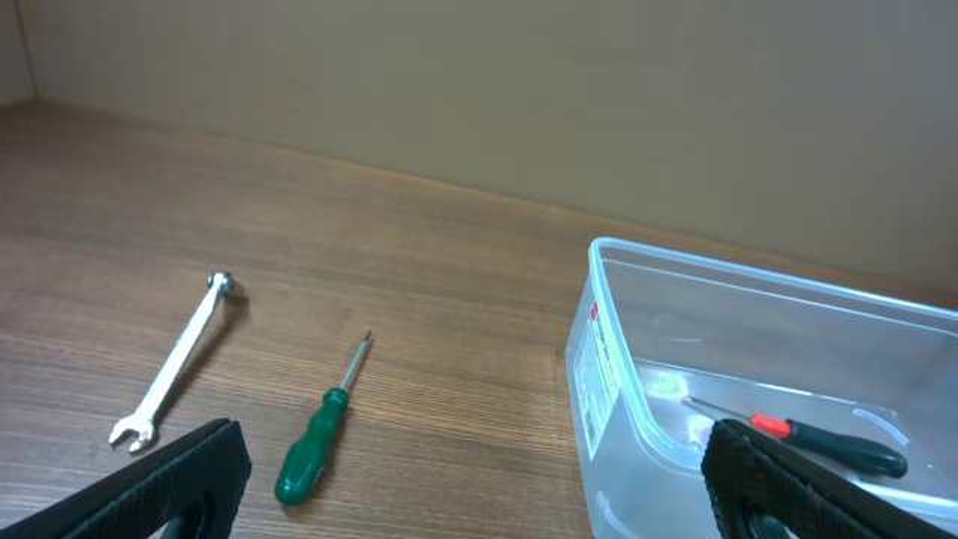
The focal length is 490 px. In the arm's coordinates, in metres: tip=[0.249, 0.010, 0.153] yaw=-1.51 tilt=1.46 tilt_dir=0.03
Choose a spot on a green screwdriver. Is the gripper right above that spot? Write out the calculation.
Green screwdriver: pixel (307, 455)
Spot straight below the gripper: below the picture
Offset right in the picture ≈ -0.058 m
Offset up in the picture ≈ 0.097 m
Picture right, in the arm's axes = (cos(yaw), sin(yaw)) = (cos(-1.51), sin(-1.51)) = (0.061, -0.998)
Picture up, in the arm's axes = (-sin(yaw), cos(yaw)) = (0.998, 0.061)
Move = offset right × picture right + offset up × picture up = -0.058 × (0.061, -0.998) + 0.097 × (0.998, 0.061) = (0.093, 0.064) m
Target = tip + move = (0.249, 0.010) + (0.093, 0.064) = (0.342, 0.074) m
Length of the move = √(0.093² + 0.064²) = 0.113 m
Lined up (within 0.02 m)? 0.113 ≥ 0.02, so no
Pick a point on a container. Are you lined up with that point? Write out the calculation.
Container: pixel (746, 337)
Spot straight below the gripper: below the picture
Offset right in the picture ≈ 0.237 m
Offset up in the picture ≈ 0.227 m
Picture right, in the arm's axes = (cos(yaw), sin(yaw)) = (cos(-1.51), sin(-1.51)) = (0.061, -0.998)
Picture up, in the arm's axes = (-sin(yaw), cos(yaw)) = (0.998, 0.061)
Move = offset right × picture right + offset up × picture up = 0.237 × (0.061, -0.998) + 0.227 × (0.998, 0.061) = (0.241, -0.223) m
Target = tip + move = (0.249, 0.010) + (0.241, -0.223) = (0.490, -0.213) m
Length of the move = √(0.241² + (-0.223)²) = 0.328 m
Lined up (within 0.02 m)? 0.328 ≥ 0.02, so no
